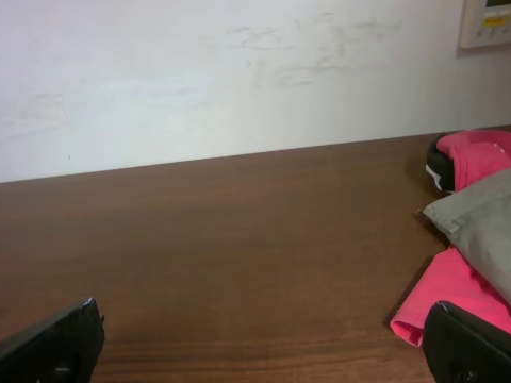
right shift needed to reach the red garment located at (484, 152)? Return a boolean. true
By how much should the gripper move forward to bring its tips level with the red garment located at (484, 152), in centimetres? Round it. 33
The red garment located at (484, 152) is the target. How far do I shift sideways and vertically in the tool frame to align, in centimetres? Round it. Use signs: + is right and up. [27, -6]
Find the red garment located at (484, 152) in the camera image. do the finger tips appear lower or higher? lower
